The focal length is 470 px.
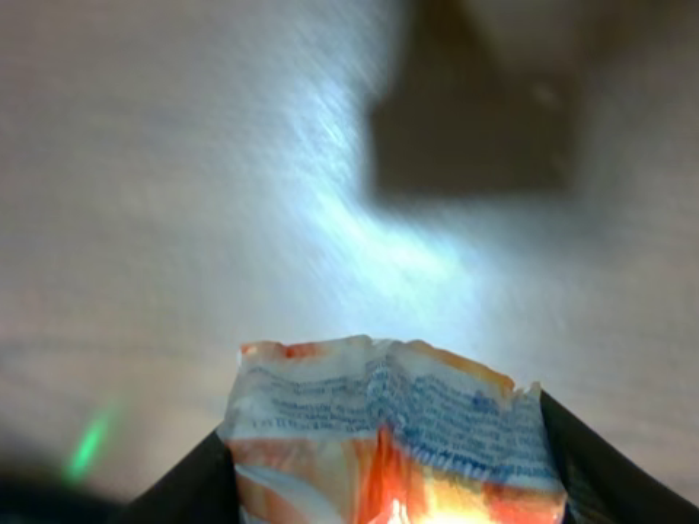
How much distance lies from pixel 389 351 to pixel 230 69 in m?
0.08

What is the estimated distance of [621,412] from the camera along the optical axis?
170mm

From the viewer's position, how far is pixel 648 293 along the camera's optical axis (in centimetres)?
13.1

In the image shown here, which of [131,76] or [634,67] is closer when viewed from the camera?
[634,67]

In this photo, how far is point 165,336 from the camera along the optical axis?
0.20 meters

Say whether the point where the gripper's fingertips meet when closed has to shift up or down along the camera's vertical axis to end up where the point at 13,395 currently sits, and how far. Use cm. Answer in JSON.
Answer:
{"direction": "down", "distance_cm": 3.5}

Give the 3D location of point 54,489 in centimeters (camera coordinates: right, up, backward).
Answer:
(-21.2, -16.4, -35.4)

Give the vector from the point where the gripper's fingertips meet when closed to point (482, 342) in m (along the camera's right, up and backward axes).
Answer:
(0.039, 0.007, -0.065)

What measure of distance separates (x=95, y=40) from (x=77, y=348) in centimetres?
14.5

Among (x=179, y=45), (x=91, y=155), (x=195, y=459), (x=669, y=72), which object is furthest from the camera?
(x=91, y=155)

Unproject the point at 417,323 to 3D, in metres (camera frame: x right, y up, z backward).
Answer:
(0.023, -0.021, -0.160)

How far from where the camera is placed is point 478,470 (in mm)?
70

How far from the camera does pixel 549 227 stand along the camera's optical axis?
124mm

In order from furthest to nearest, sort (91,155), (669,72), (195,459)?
(91,155)
(669,72)
(195,459)

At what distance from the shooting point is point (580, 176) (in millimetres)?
113

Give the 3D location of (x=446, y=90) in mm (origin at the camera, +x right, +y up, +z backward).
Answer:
(22, 39, -107)

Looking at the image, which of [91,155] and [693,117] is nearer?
[693,117]

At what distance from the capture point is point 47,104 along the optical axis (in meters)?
0.13

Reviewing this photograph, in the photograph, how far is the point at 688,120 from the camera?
9.9 centimetres

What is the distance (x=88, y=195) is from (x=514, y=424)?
0.14 metres

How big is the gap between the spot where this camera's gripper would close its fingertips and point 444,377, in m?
0.02

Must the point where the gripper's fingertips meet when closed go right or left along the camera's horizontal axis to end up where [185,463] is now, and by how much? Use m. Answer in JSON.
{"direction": "left", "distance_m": 0.030}

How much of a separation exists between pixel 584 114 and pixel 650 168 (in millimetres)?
22

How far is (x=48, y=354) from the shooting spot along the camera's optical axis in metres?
0.22

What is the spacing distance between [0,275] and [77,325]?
0.03 meters

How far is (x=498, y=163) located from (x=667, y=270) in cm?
5.9
